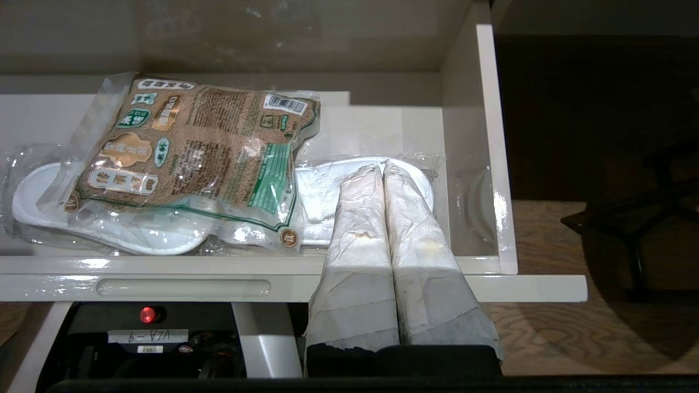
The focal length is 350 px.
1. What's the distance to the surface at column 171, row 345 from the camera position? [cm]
57.4 cm
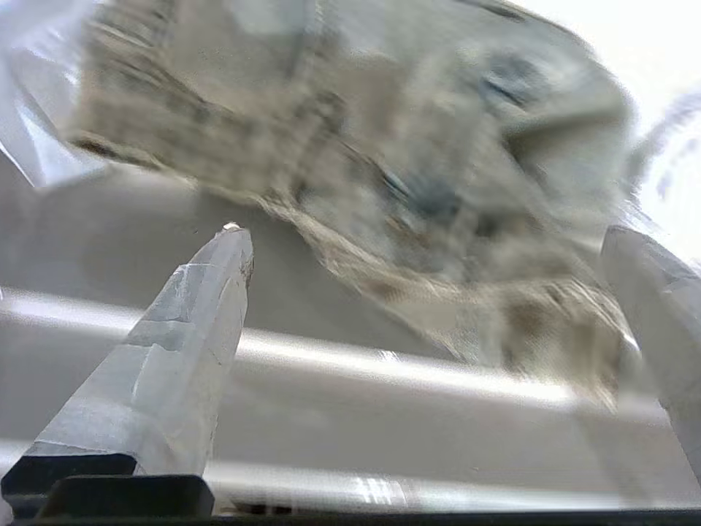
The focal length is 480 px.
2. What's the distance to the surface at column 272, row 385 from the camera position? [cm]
21.6 cm
